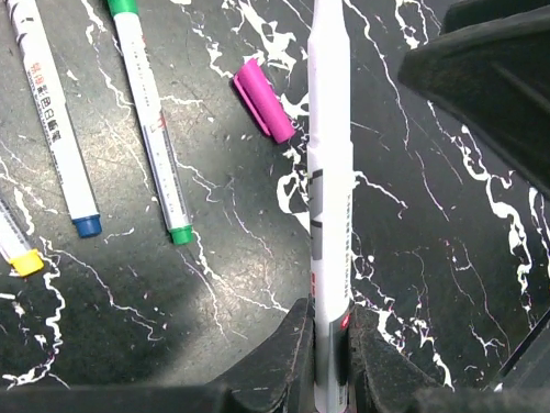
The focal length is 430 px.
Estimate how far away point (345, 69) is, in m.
0.082
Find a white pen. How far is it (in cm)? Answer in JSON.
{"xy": [31, 38], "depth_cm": 16.1}
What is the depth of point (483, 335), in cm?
32.2
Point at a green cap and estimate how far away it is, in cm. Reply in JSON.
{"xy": [182, 236], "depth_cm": 19.5}
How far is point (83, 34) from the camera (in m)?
0.179
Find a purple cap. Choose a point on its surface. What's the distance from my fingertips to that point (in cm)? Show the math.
Where the fingertips would meet: at (331, 311), depth ≈ 14.9 cm
Purple cap: at (250, 82), depth ≈ 20.9 cm
Ahead = object depth - fingertip depth = 20.9 - 14.9 = 6.0 cm
Right of the fingertips ≈ -4.0 cm
Down from the fingertips ≈ -10.3 cm
Total distance = √(ahead² + right² + down²) = √(6.0² + (-4.0)² + (-10.3)²) = 12.6 cm
